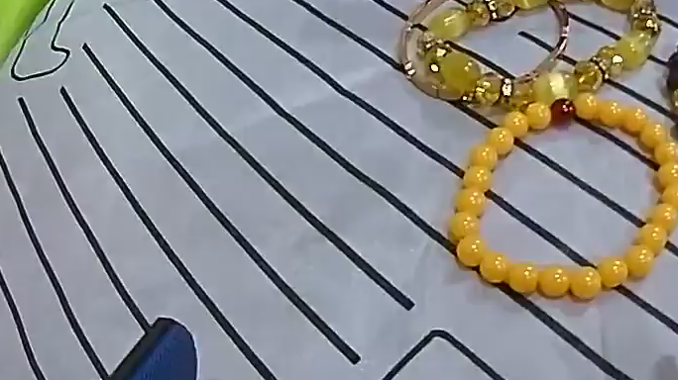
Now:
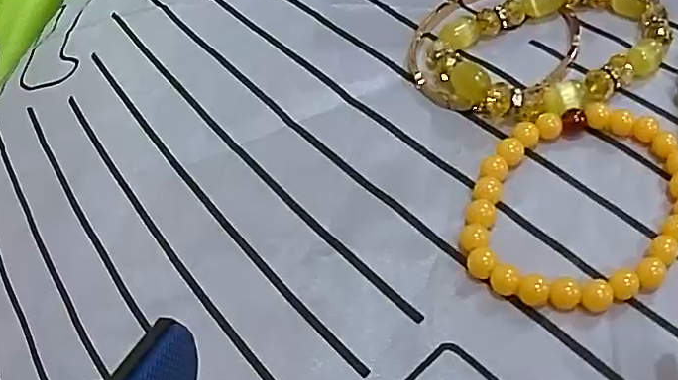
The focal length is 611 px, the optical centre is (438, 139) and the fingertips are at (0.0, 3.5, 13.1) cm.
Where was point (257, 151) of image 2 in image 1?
[248, 140]
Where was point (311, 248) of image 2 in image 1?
[302, 236]
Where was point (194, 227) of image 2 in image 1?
[185, 214]
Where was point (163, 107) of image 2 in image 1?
[154, 96]
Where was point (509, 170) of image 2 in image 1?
[499, 159]
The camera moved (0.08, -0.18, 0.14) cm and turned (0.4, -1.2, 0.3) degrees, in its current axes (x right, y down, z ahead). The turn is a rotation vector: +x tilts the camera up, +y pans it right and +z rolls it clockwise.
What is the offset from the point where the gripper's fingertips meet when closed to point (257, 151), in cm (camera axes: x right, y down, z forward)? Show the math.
Same point in image 1: (248, 140)
Lens distortion: small
With the camera's turn undone = (248, 140) rotated by (-0.4, 1.2, -0.3) degrees = (262, 145)
Parallax in y = 145 - 151 = -6 px, too small to triangulate
Depth ~ 18.7 cm
Right of the camera ~ -5.7 cm
Down from the camera ~ 0.4 cm
From the fingertips = (right, down, depth) - fingertips = (-5.7, 0.4, 18.7) - (0.0, 3.5, 13.1) = (-5.7, -3.1, 5.6) cm
Between the fingers? no
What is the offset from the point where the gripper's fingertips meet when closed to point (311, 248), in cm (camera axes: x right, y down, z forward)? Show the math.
Same point in image 1: (302, 236)
Lens distortion: small
With the camera's turn undone = (302, 236) rotated by (-0.4, 1.2, -0.3) degrees = (316, 241)
Parallax in y = 241 - 248 = -7 px, too small to triangulate
Depth ~ 16.2 cm
Right of the camera ~ -3.5 cm
Down from the camera ~ 3.0 cm
From the fingertips = (right, down, depth) - fingertips = (-3.5, 3.0, 16.2) - (0.0, 3.5, 13.1) = (-3.5, -0.5, 3.1) cm
Between the fingers? no
